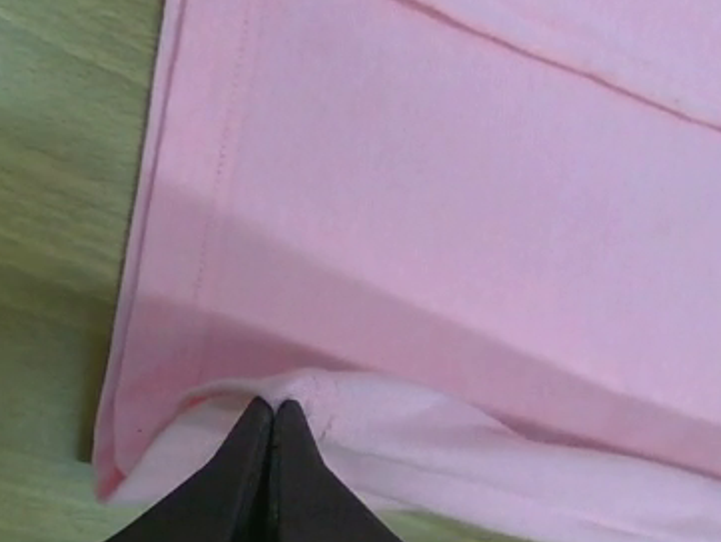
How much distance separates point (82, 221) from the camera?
20.5 cm

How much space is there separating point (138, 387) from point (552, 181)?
156mm

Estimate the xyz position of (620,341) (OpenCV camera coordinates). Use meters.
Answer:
(0.099, 0.027, 0.304)

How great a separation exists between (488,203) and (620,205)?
0.06 metres

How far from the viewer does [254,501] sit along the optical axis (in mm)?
97

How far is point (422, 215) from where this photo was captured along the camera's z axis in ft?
0.83

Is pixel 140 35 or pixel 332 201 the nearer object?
pixel 140 35

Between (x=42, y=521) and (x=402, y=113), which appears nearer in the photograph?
(x=42, y=521)

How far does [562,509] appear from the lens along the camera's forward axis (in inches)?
11.09

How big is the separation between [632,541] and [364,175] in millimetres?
181

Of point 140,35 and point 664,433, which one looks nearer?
point 140,35

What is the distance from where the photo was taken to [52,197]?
0.658 ft

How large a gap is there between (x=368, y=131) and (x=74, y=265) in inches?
3.75

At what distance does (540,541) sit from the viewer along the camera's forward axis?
0.29 meters

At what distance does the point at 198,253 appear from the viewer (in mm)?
221

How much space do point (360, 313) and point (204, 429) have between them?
6.6cm

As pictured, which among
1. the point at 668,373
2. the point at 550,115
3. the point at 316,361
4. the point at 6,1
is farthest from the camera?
the point at 668,373

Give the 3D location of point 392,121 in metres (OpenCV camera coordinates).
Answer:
(0.009, -0.046, 0.244)

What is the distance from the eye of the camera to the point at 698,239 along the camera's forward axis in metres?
0.32

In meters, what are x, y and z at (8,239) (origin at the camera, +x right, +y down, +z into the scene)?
(-0.091, -0.008, 0.197)

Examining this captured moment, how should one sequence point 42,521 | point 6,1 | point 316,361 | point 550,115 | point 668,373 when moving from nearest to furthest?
point 6,1, point 42,521, point 316,361, point 550,115, point 668,373

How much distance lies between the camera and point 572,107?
27.7 centimetres

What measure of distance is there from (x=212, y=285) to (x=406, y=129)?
3.05 inches
